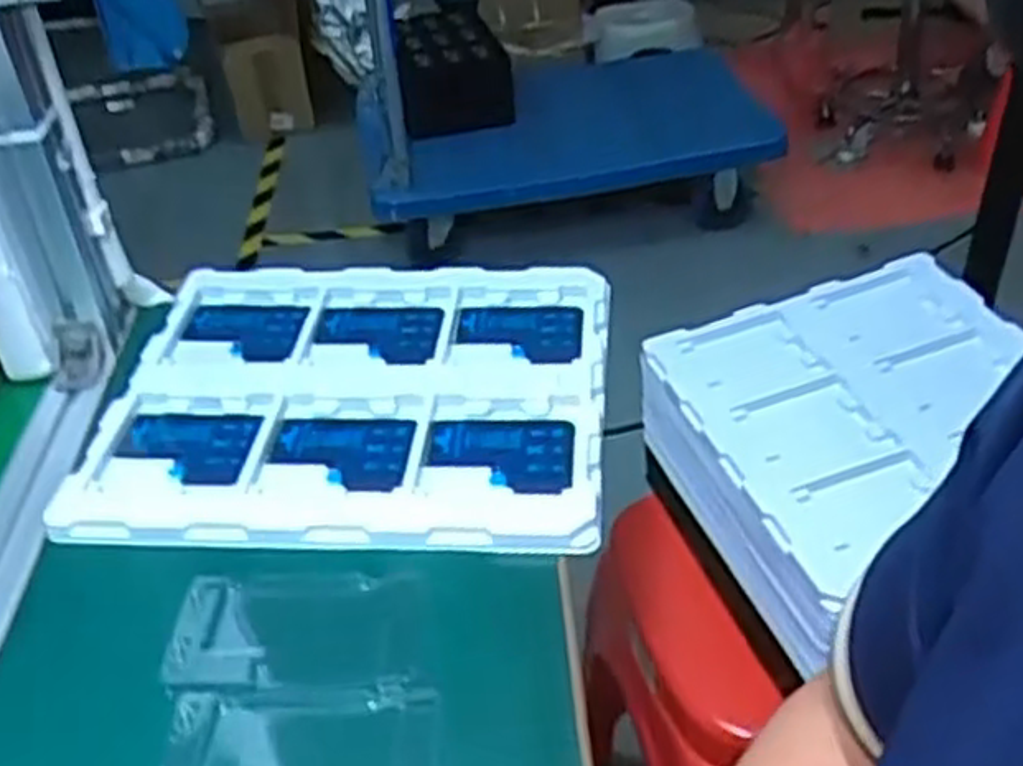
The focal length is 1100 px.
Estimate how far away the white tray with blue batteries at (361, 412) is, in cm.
72.9
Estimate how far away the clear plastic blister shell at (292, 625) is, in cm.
57.6
